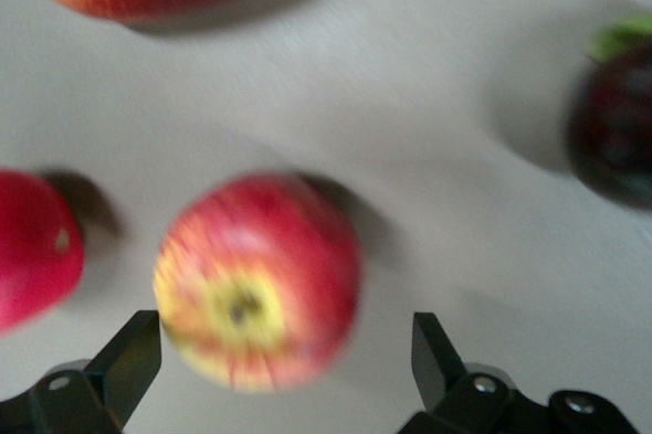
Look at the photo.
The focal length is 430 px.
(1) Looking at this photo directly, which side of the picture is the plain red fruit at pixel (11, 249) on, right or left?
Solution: Left
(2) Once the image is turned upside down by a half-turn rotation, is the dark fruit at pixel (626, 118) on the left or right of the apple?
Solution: Left
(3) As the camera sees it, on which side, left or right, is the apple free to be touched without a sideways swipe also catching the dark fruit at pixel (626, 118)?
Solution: Left
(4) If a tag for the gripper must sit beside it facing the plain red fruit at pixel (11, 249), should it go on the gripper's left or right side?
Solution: Left
